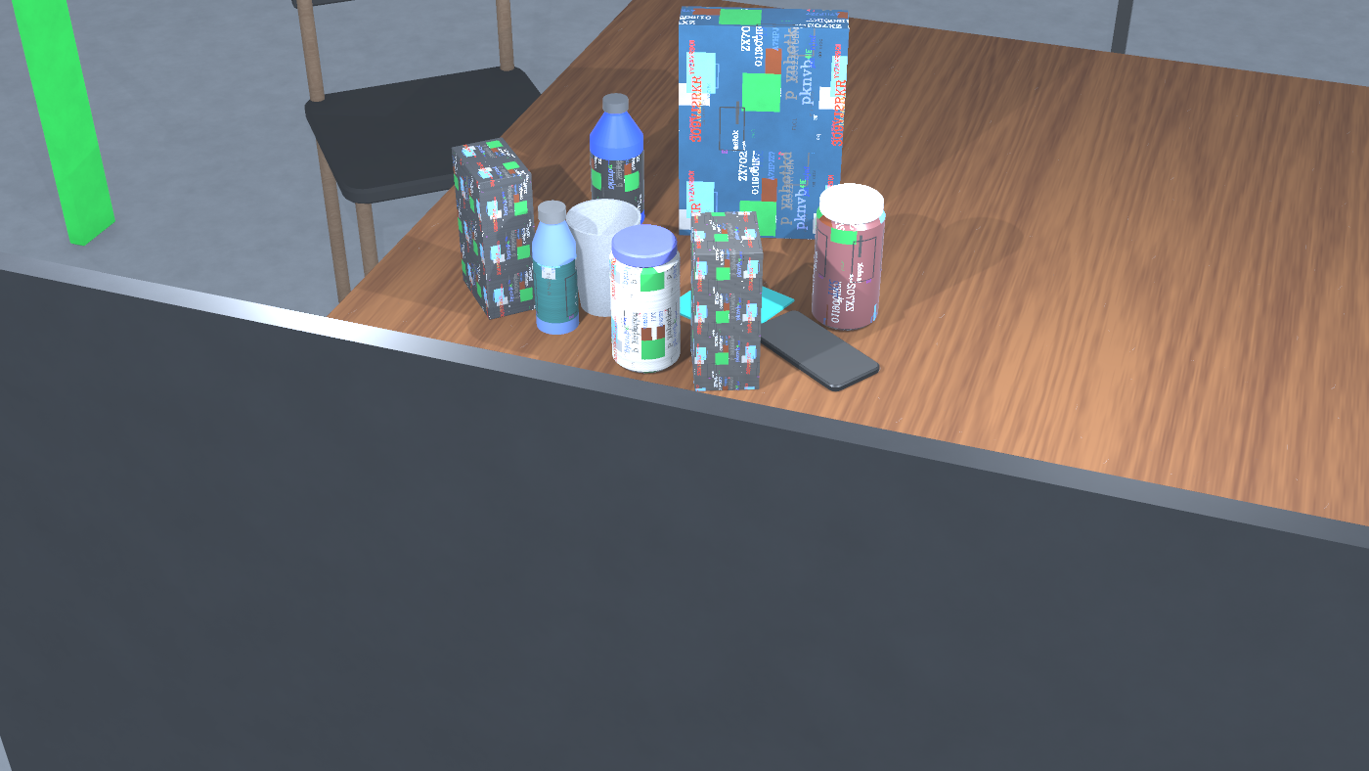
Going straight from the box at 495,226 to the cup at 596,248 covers 0.11 m.
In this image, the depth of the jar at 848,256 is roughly 1.82 m.
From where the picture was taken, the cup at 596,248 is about 1.84 m away.
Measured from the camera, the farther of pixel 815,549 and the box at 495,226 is the box at 495,226.
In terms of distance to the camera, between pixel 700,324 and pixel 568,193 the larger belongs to pixel 568,193.
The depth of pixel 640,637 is 1.16 m.
